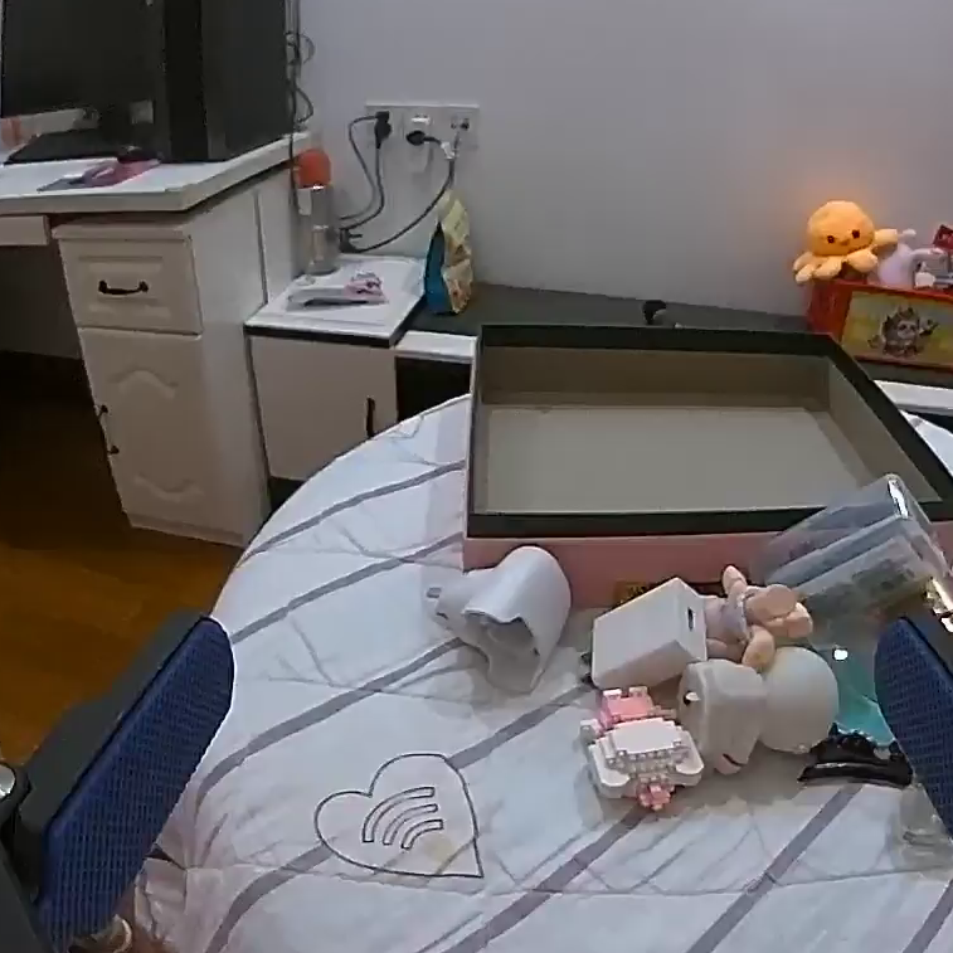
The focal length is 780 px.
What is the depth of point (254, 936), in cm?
22.0
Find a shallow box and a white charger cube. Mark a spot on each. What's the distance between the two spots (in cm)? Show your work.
Shallow box: pixel (645, 453), depth: about 52.5 cm
White charger cube: pixel (645, 641), depth: about 33.0 cm
Gap across the image: about 7.2 cm
Depth gap = 52.5 - 33.0 = 19.5 cm
Total distance = sqrt(gap across the image^2 + depth gap^2) = sqrt(7.2^2 + 19.5^2) = 20.8 cm
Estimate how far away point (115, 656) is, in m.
1.17
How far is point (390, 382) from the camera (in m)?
1.41
